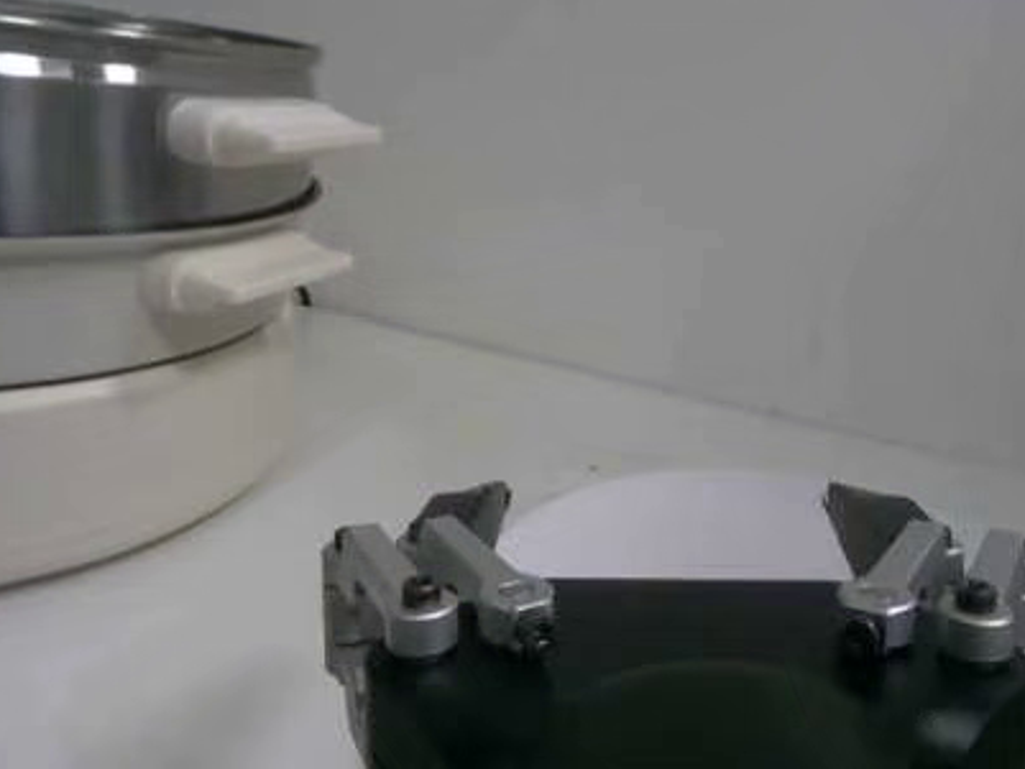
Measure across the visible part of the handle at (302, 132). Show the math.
Physical span ≈ 9.0 cm
Edge pixels: (167, 132), (379, 132)
Span in pixels = 379 - 167 = 212 px
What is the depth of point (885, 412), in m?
0.61
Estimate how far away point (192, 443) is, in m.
0.37
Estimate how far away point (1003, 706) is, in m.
0.14
